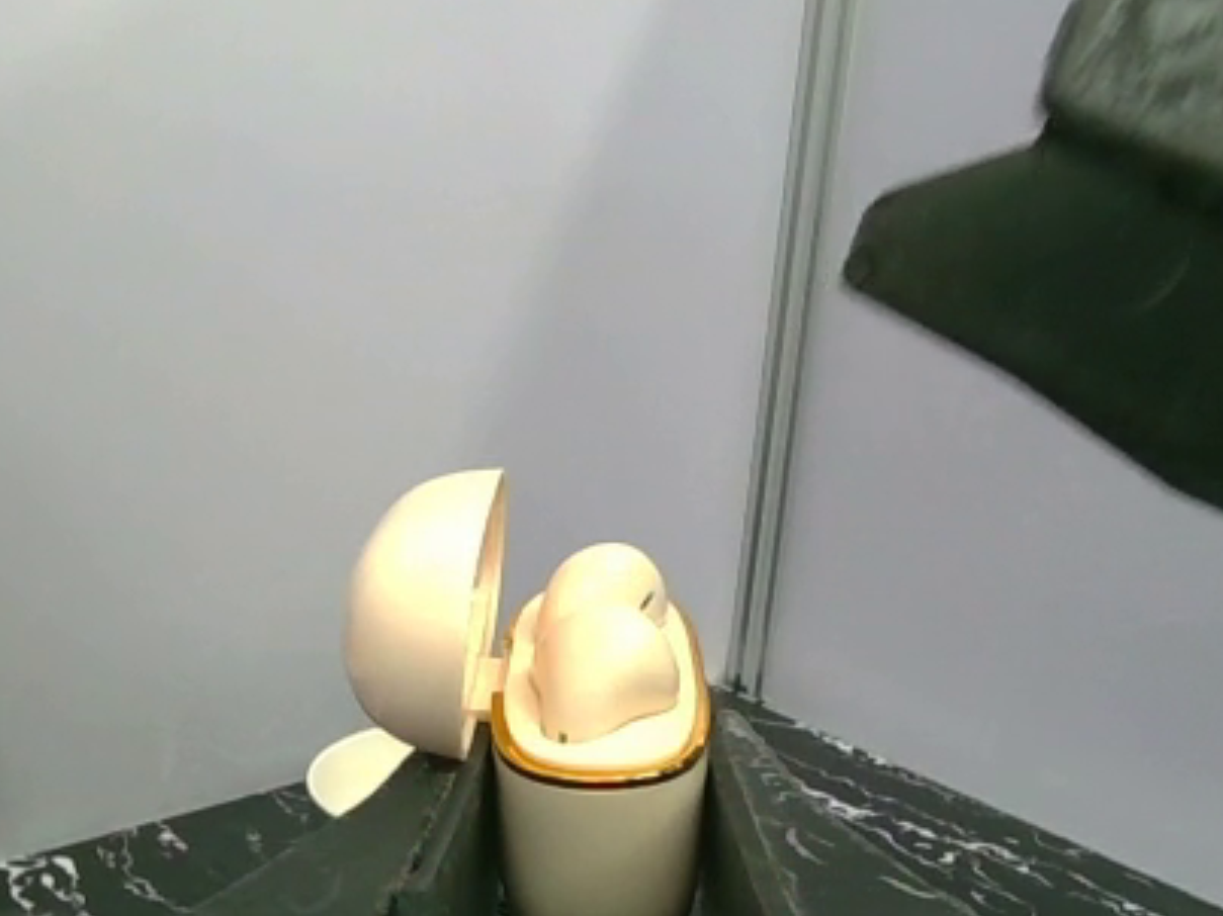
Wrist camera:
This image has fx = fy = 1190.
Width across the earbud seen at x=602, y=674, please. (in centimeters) 1.4 cm
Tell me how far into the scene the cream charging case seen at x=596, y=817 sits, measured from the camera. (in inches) 4.4 in
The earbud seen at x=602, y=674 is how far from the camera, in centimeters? 11.5 cm
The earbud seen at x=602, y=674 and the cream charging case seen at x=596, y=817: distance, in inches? 0.5 in
